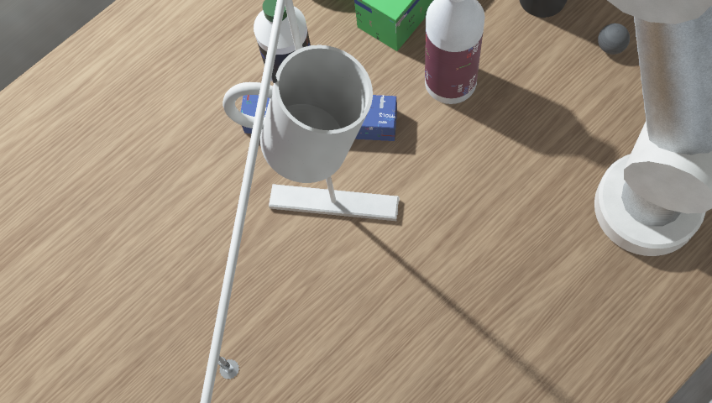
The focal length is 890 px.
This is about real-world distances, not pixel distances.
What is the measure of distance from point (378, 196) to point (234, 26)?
1.075 feet

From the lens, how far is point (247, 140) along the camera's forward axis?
115.3cm

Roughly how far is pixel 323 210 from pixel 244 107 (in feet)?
0.551

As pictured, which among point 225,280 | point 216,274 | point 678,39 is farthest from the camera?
point 216,274

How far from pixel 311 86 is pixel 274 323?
1.272ft

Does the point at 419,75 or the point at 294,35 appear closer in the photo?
the point at 294,35

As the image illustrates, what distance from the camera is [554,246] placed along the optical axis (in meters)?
1.074

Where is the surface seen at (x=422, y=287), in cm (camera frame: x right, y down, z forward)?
(8.0, 10.3, 106.5)

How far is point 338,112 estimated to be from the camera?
0.782m

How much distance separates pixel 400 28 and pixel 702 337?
526mm

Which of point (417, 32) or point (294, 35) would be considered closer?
point (294, 35)

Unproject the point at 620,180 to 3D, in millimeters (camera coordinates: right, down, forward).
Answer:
(317, -25, 1063)

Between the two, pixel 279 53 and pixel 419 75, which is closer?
pixel 279 53

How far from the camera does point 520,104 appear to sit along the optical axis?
1149mm

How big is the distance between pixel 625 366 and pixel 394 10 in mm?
515

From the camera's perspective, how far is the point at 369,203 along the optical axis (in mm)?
1097

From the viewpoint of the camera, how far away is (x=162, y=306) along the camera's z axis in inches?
42.39

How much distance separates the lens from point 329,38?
1.204m

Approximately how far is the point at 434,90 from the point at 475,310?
28.8 centimetres

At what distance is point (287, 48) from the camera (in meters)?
1.090

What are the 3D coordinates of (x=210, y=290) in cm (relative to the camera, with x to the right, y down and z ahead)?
(-17.7, 10.9, 108.0)

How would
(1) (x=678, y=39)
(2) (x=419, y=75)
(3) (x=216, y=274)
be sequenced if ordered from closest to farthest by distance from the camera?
(1) (x=678, y=39)
(3) (x=216, y=274)
(2) (x=419, y=75)

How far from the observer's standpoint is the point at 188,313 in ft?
3.514
